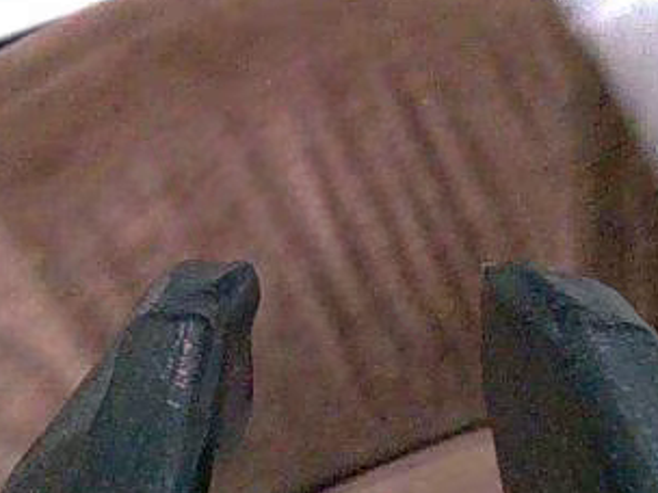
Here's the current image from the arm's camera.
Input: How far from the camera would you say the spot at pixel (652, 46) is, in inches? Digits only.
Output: 20.9
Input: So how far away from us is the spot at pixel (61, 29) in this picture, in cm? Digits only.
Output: 59.6
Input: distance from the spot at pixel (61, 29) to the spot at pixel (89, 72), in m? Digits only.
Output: 0.048
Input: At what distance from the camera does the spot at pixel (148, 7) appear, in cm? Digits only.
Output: 59.7
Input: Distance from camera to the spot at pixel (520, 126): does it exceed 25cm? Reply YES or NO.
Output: YES
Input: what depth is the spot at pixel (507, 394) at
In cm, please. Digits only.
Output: 9.5
